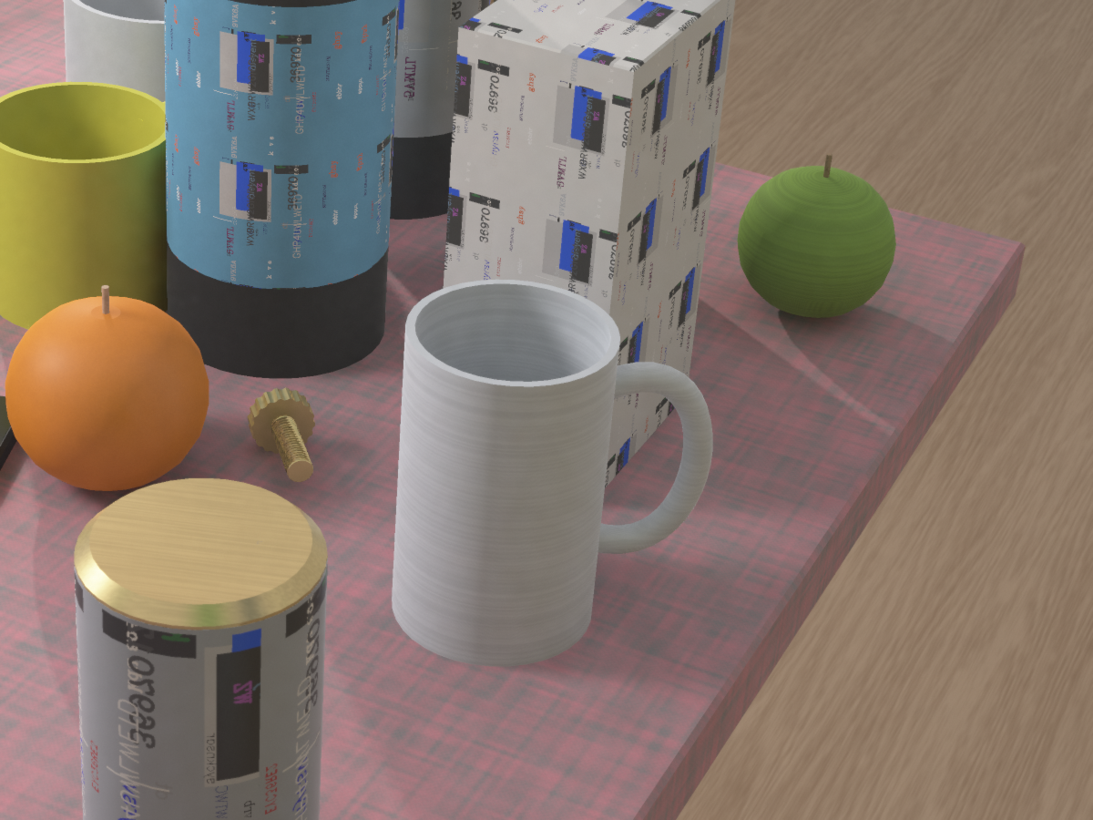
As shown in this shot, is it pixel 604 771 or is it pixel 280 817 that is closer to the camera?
pixel 280 817

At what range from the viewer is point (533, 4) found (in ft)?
2.70

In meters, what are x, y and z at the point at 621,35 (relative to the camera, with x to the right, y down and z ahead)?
(0.025, -0.126, 0.803)

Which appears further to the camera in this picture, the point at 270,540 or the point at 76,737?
the point at 76,737

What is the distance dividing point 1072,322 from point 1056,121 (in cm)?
61.3

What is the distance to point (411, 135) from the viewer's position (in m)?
1.03

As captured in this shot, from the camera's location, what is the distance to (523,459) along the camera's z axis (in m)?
0.74

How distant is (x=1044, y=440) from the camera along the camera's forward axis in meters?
2.68

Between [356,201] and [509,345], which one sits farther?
[356,201]

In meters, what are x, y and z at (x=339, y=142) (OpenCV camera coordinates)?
(-0.077, -0.100, 0.886)

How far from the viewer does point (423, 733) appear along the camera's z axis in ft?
2.47

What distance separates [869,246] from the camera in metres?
0.97

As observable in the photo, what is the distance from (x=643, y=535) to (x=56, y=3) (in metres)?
0.58

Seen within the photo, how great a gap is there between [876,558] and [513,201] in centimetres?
168.6

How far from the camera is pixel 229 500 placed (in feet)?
2.10

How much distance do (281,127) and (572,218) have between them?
127 mm

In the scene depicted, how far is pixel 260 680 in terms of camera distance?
24.13 inches

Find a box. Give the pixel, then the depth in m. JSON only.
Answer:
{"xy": [593, 167], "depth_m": 0.803}
